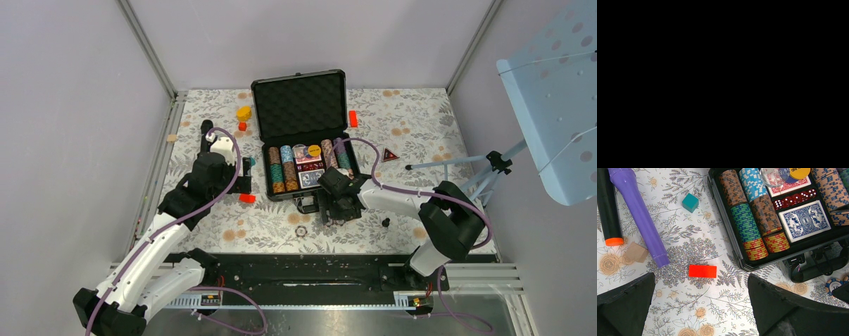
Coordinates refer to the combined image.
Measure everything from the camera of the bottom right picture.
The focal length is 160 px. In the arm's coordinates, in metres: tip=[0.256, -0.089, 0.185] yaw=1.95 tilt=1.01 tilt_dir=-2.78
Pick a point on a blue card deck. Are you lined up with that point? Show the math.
Blue card deck: pixel (805, 221)
Spot straight below the gripper: (698, 276)
Offset right in the image: about 0.215 m
Offset up in the image: about 0.110 m
Image right, in the arm's axes = (cos(yaw), sin(yaw)) = (cos(1.95), sin(1.95)) = (-0.370, 0.929)
Image up, in the arm's axes = (-sin(yaw), cos(yaw)) = (-0.929, -0.370)
Move = offset right * image right + offset up * image up = 0.215 * (-0.370, 0.929) + 0.110 * (-0.929, -0.370) = (-0.182, 0.159) m
Target = tip + move = (0.256, -0.089) + (-0.182, 0.159) = (0.074, 0.070) m
Length of the move = sqrt((-0.182)^2 + 0.159^2) = 0.242 m
Lined up (within 0.02 m)? 0.242 >= 0.02, so no
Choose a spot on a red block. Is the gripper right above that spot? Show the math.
Red block: pixel (703, 271)
Spot straight below the gripper: (698, 276)
Offset right in the image: about 0.008 m
Offset up in the image: about 0.011 m
Image right, in the arm's axes = (cos(yaw), sin(yaw)) = (cos(1.95), sin(1.95)) = (-0.370, 0.929)
Image up, in the arm's axes = (-sin(yaw), cos(yaw)) = (-0.929, -0.370)
Move = offset right * image right + offset up * image up = 0.008 * (-0.370, 0.929) + 0.011 * (-0.929, -0.370) = (-0.013, 0.003) m
Target = tip + move = (0.256, -0.089) + (-0.013, 0.003) = (0.243, -0.086) m
Length of the move = sqrt((-0.013)^2 + 0.003^2) = 0.013 m
Lined up (within 0.02 m)? 0.013 < 0.02, so yes
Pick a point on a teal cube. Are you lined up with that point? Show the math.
Teal cube: pixel (690, 202)
Spot straight below the gripper: (698, 276)
Offset right in the image: about -0.019 m
Offset up in the image: about 0.147 m
Image right, in the arm's axes = (cos(yaw), sin(yaw)) = (cos(1.95), sin(1.95)) = (-0.370, 0.929)
Image up, in the arm's axes = (-sin(yaw), cos(yaw)) = (-0.929, -0.370)
Move = offset right * image right + offset up * image up = -0.019 * (-0.370, 0.929) + 0.147 * (-0.929, -0.370) = (-0.130, -0.072) m
Target = tip + move = (0.256, -0.089) + (-0.130, -0.072) = (0.126, -0.161) m
Length of the move = sqrt((-0.130)^2 + (-0.072)^2) = 0.149 m
Lined up (within 0.02 m)? 0.149 >= 0.02, so no
